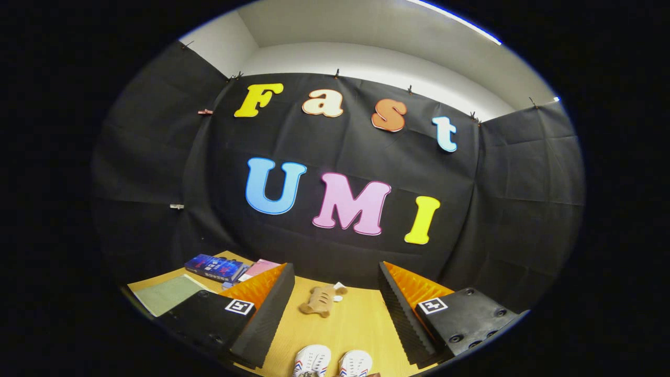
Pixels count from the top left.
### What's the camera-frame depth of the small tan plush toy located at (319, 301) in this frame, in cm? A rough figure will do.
53 centimetres

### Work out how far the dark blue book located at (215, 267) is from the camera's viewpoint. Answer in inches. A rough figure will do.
22 inches

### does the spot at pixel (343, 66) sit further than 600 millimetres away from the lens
yes

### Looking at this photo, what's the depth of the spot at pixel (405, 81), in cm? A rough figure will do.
95 centimetres

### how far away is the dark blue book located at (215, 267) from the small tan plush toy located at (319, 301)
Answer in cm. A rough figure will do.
49 centimetres

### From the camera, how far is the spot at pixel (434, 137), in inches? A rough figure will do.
35 inches

